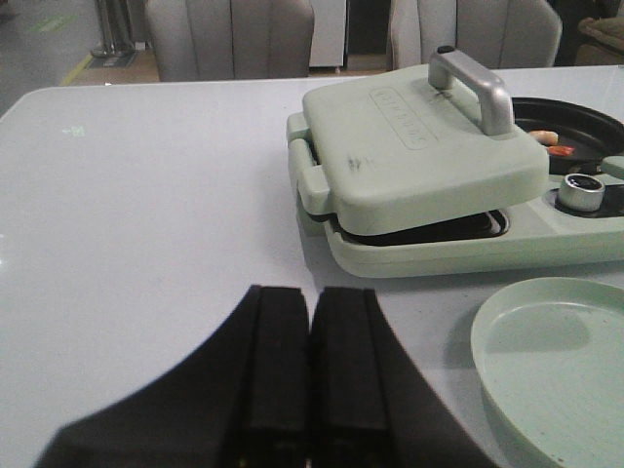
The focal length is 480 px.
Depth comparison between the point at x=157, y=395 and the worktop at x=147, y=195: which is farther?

The worktop at x=147, y=195

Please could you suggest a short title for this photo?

Pale green cooking appliance on a table

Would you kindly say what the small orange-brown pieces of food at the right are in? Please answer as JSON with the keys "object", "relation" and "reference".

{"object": "orange-brown food pieces", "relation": "in", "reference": "round black pan"}

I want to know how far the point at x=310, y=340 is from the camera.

9.7 cm

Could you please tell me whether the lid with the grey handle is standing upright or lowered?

The lid is lowered.

